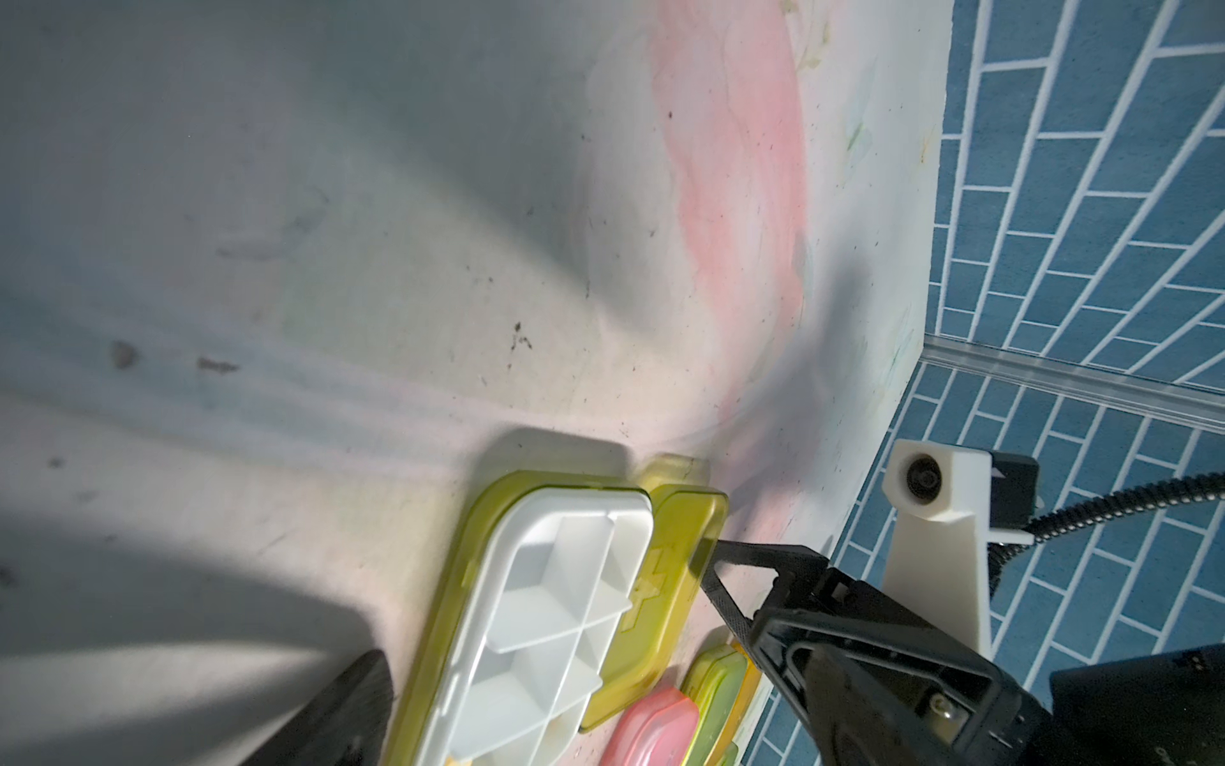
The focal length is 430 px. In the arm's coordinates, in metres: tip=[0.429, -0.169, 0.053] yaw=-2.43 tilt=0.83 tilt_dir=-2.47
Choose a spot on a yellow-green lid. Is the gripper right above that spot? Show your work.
Yellow-green lid: at (691, 509)
Spot straight below the gripper: (507, 569)
Gap right in the picture ≈ 0.085 m
Gap up in the picture ≈ -0.030 m, ignoring height (the point only appears above the landing spot because of the viewpoint)
Picture right, in the arm's axes = (cos(yaw), sin(yaw)) = (cos(-2.43), sin(-2.43)) = (-0.757, -0.653)
Picture up, in the arm's axes = (-sin(yaw), cos(yaw)) = (0.653, -0.757)
Move = gap right × picture right + gap up × picture up = 0.085 × (-0.757, -0.653) + (-0.030) × (0.653, -0.757) = (-0.084, -0.033) m
New position = tip + move = (0.429, -0.169) + (-0.084, -0.033) = (0.345, -0.202) m
Distance to move = √((-0.084)² + (-0.033)²) = 0.090 m
Lined up (within 0.02 m)? 0.090 ≥ 0.02, so no
